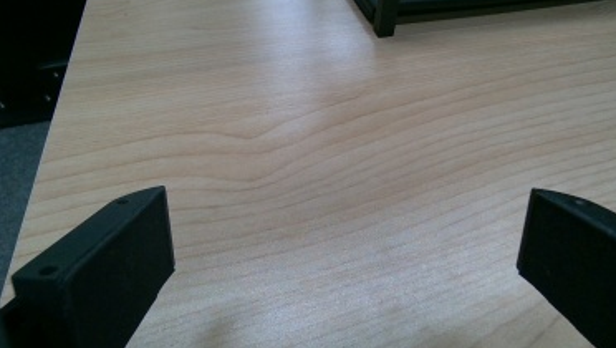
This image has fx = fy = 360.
Tell me whether the spot at pixel (239, 328) is closer to the camera than the spot at pixel (524, 181).
yes

In terms of distance to the camera, which is greater: the spot at pixel (153, 106) or the spot at pixel (512, 194)? Tell me briefly.
Probably the spot at pixel (153, 106).

Report the depth value at the spot at pixel (396, 90). Tell me briefly.
It's 185 mm away.

